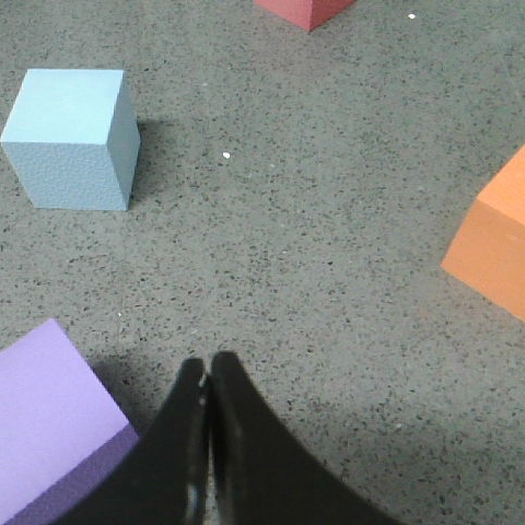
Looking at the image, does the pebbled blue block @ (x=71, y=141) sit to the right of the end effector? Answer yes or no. No
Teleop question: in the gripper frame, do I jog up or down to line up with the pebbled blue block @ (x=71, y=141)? Up
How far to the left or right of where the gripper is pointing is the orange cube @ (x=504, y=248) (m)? 0.139 m to the right
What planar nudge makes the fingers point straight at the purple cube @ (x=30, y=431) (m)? 0.070 m to the left and 0.066 m down
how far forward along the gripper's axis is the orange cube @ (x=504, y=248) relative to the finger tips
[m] 0.147 m
